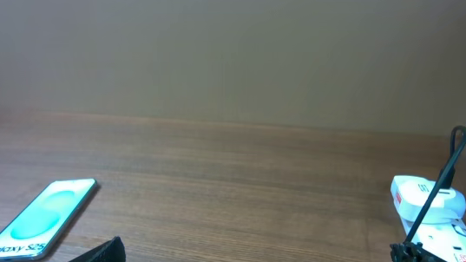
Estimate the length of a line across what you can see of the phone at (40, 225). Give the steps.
Physical span ≈ 14.5 cm
Edge pixels: (5, 261), (87, 179)
Span in pixels = sqrt((87 - 5)^2 + (261 - 179)^2) = 116 px
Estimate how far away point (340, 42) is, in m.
0.537
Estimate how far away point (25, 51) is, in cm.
65.1
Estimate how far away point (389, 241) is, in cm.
32.8
